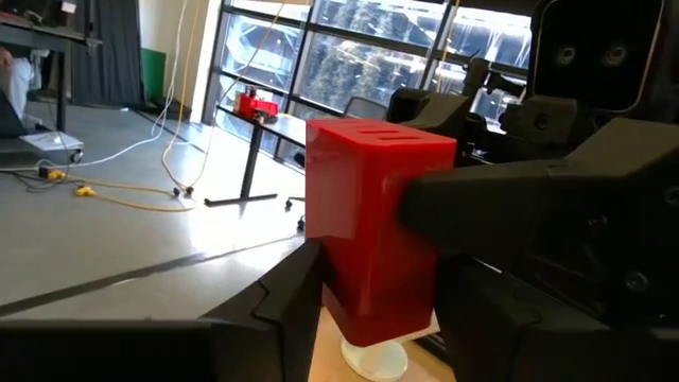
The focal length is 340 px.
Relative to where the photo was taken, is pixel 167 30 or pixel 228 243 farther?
pixel 167 30

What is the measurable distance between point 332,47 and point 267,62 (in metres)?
0.961

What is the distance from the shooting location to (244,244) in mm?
2361

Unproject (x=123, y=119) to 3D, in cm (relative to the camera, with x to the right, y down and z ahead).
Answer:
(-264.1, -90.6, 410.1)

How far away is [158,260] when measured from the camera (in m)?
1.926

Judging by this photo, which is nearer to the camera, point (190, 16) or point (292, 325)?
point (292, 325)

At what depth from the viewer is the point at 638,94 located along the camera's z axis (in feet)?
0.426

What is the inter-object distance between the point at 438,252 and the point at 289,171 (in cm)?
401.7

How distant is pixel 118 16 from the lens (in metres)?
3.988

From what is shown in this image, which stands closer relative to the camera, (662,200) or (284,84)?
(662,200)

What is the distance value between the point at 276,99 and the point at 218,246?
8.292 feet

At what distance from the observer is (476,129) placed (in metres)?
0.162

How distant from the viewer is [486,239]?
86 millimetres

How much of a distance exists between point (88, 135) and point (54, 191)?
1321 mm

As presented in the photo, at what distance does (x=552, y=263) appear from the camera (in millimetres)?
95

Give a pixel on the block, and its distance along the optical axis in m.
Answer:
[378, 222], 0.081 m

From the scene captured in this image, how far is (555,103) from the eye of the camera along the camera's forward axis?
5.61 inches

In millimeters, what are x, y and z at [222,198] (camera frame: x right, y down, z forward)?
(-1009, 37, 2871)
